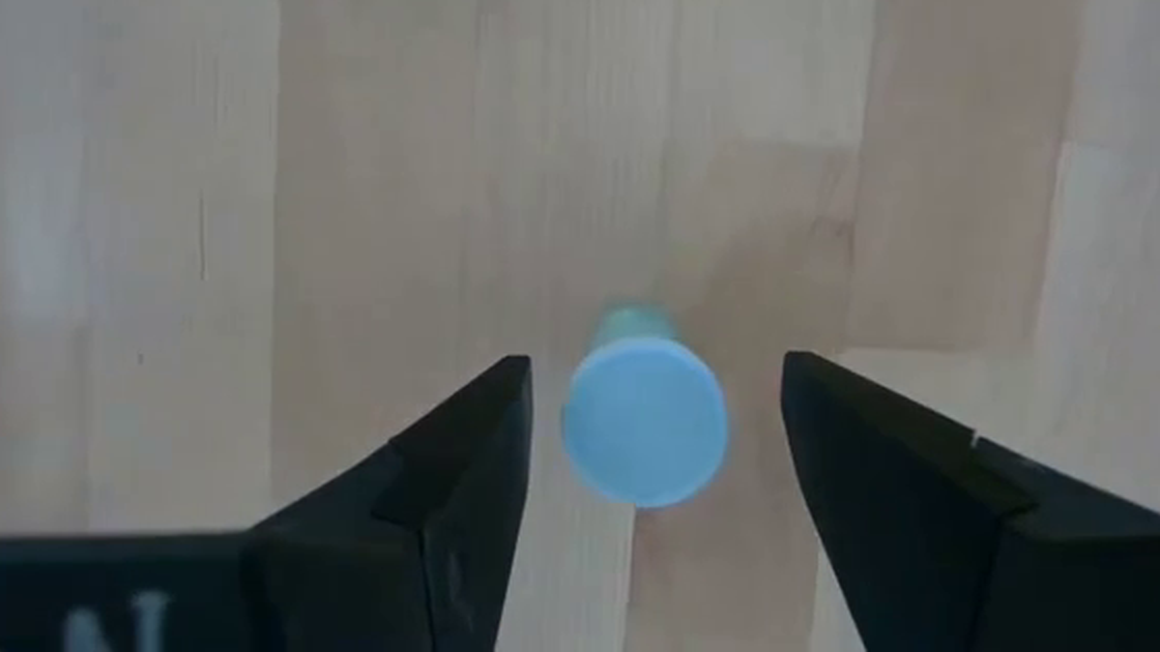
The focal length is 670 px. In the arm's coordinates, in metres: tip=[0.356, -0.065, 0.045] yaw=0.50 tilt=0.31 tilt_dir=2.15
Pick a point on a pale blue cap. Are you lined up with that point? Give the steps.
Pale blue cap: pixel (647, 410)
Where the gripper would land: (664, 389)
Offset right in the picture ≈ -0.003 m
Offset up in the picture ≈ -0.002 m
Picture right, in the arm's axes = (cos(yaw), sin(yaw)) = (cos(0.50), sin(0.50)) = (0.878, 0.479)
Picture up, in the arm's axes = (-sin(yaw), cos(yaw)) = (-0.479, 0.878)
Move = offset right · picture right + offset up · picture up = -0.003 · (0.878, 0.479) + (-0.002) · (-0.479, 0.878) = (-0.002, -0.003) m
New position = tip + move = (0.356, -0.065) + (-0.002, -0.003) = (0.354, -0.068) m
Distance to move = √((-0.002)² + (-0.003)²) = 0.004 m
Lined up (within 0.02 m)? 0.004 < 0.02, so yes
